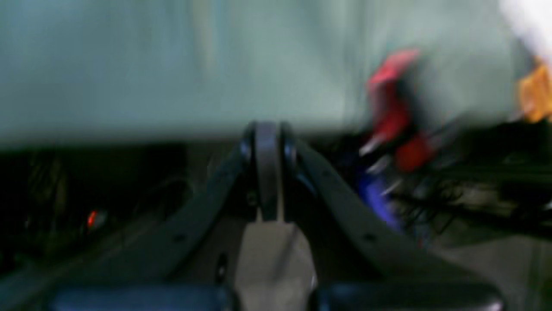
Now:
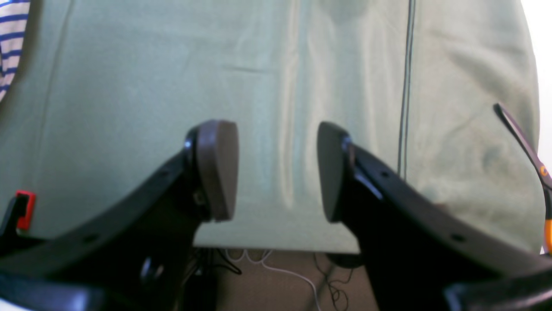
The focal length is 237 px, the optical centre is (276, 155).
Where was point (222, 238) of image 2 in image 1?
[122, 116]
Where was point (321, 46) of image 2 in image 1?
out of view
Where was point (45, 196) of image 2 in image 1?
out of view
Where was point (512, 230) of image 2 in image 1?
[480, 81]
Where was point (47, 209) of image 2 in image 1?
out of view
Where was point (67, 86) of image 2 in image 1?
out of view
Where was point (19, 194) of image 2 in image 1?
out of view
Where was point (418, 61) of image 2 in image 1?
out of view
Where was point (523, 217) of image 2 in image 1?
[492, 64]
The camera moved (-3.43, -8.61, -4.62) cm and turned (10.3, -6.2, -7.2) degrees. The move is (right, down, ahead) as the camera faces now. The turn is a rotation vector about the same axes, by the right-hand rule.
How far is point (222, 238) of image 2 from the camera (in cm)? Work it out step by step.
In image 1: (122, 116)
Lens distortion: small
Without the rotation = (122, 116) rotated by (-10.3, 6.2, 7.2) degrees = (162, 144)
Disparity in y = 144 − 238 = -94 px
Pixels from centre = 144 − 155 = -11 px
Depth = (focal length × move down − pixels from centre × move ahead) ÷ disparity = (237 × (-8.61) − (-11) × (-4.62)) ÷ (-94) = (-2040.57 − 50.82) ÷ (-94) = -2091.39 ÷ (-94) = 22.2 cm
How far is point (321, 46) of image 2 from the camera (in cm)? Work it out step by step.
In image 1: out of view, so can't triangulate
Depth by eye ≈ 26.2 cm
